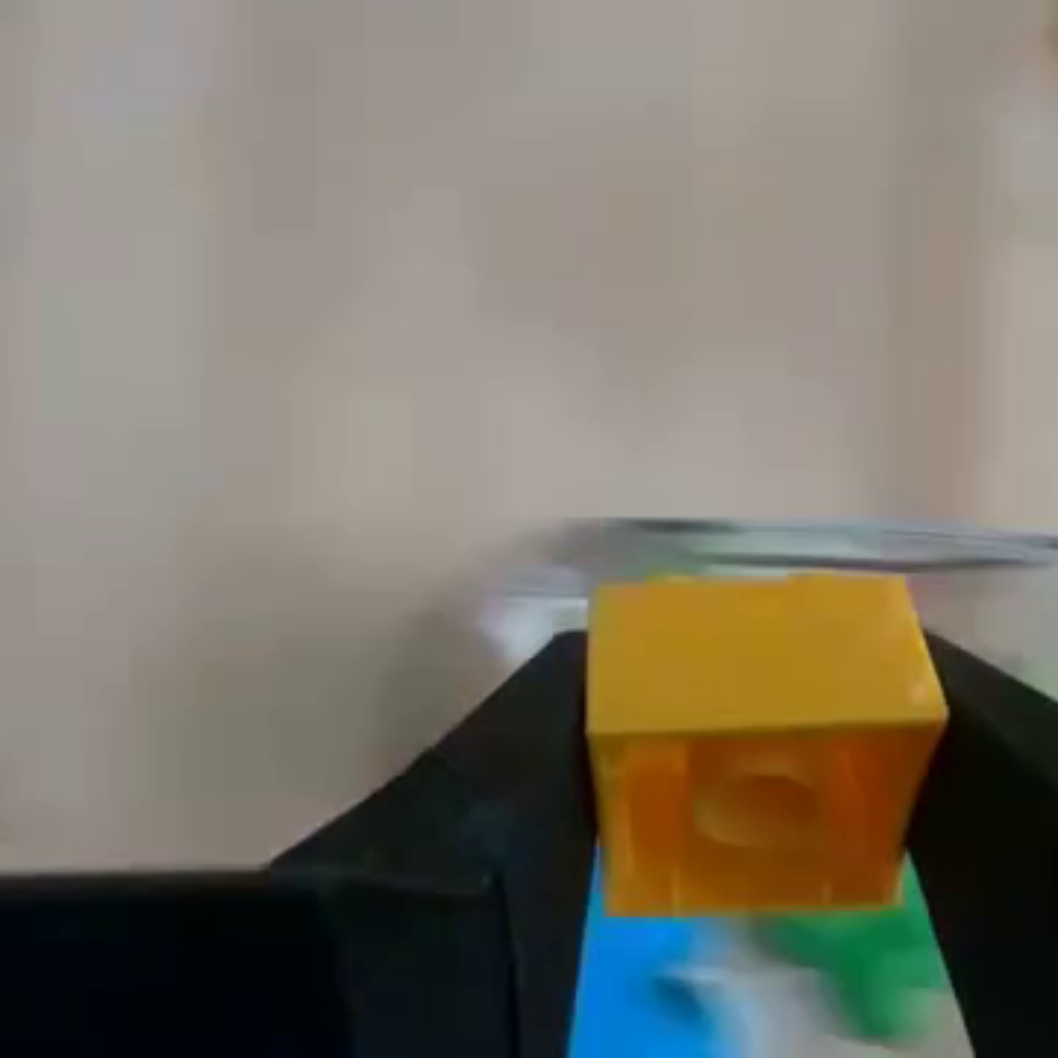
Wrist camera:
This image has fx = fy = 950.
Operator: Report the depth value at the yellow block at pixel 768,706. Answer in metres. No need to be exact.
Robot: Approximately 0.08 m.
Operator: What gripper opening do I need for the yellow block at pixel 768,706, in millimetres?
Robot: About 31 mm across.
